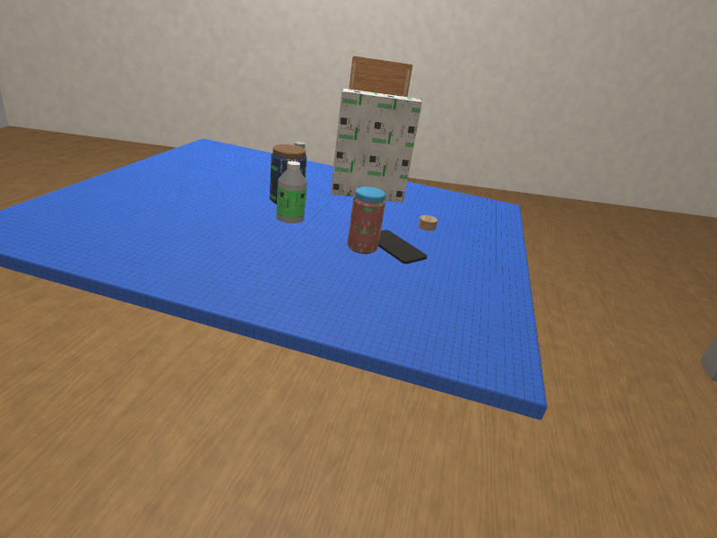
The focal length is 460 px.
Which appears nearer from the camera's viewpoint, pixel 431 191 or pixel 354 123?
pixel 354 123

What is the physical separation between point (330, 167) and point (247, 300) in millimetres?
855

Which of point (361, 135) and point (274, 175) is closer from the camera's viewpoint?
point (274, 175)

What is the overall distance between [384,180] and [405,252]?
1.138 feet

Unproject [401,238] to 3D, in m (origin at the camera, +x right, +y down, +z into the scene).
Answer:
(0.104, -0.075, 1.134)

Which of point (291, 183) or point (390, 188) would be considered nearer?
point (291, 183)

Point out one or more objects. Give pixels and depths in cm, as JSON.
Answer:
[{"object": "bottle", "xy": [291, 195], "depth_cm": 108.8}, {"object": "box", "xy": [375, 143], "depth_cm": 126.7}, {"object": "cylinder", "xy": [427, 222], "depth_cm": 118.5}, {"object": "phone", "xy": [400, 247], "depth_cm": 106.5}]

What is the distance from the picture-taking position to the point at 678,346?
208.8 centimetres

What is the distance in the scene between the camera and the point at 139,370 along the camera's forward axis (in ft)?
4.992

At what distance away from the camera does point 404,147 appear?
1.276 meters

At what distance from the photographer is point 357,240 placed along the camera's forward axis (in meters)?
1.014

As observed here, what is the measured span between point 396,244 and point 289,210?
0.873 feet

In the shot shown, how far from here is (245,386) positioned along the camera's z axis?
1525mm

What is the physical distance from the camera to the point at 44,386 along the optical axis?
1.414 m

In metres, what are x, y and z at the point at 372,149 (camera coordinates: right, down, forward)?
(0.038, -0.328, 1.275)

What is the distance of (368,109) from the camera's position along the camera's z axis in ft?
4.016

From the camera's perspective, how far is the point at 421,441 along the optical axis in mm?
1420

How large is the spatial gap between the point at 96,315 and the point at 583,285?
2315mm
